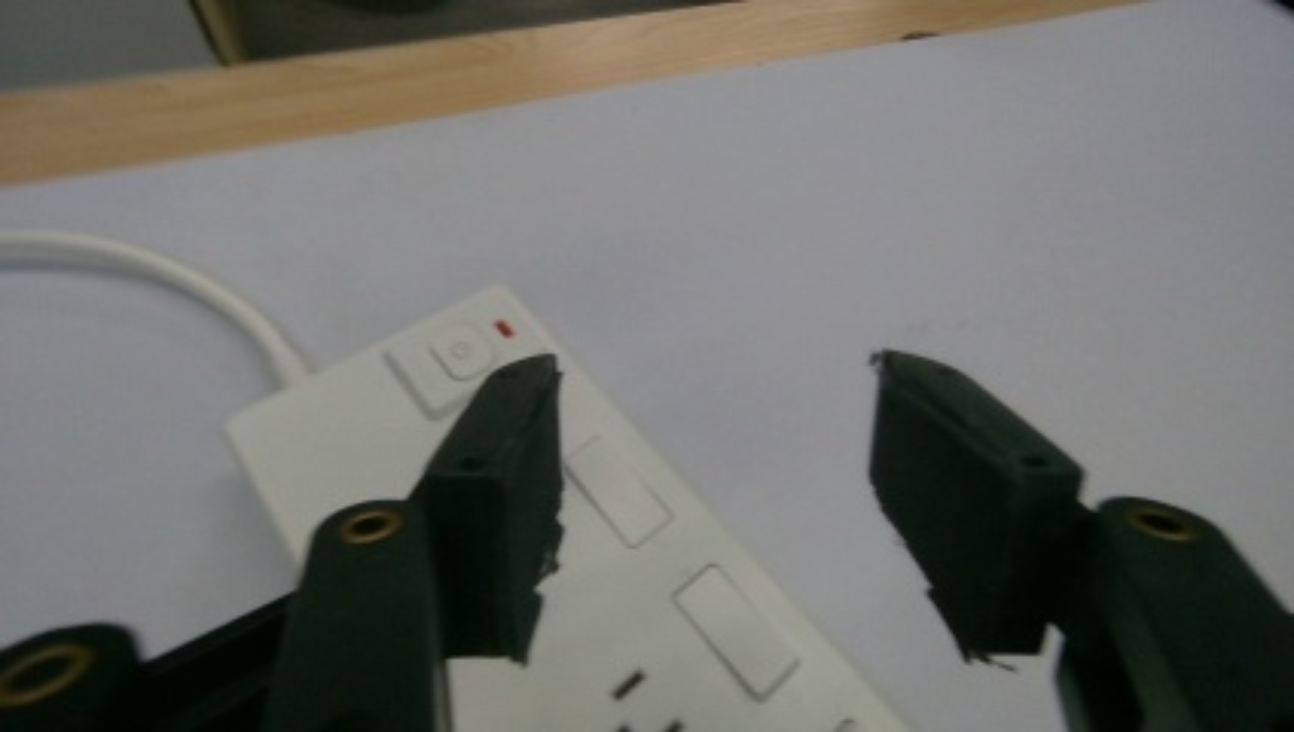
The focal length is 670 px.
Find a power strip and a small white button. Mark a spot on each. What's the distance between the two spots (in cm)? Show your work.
Power strip: at (675, 648), depth ≈ 14.8 cm
Small white button: at (758, 654), depth ≈ 14.9 cm
Offset in the image plane ≈ 1.9 cm
Depth offset = 14.9 - 14.8 = 0.1 cm
Total distance = √(offset in the image plane² + depth offset²) = √(1.9² + 0.1²) = 1.9 cm
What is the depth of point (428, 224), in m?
0.25
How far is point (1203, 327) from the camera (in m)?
0.26
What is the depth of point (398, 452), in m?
0.17
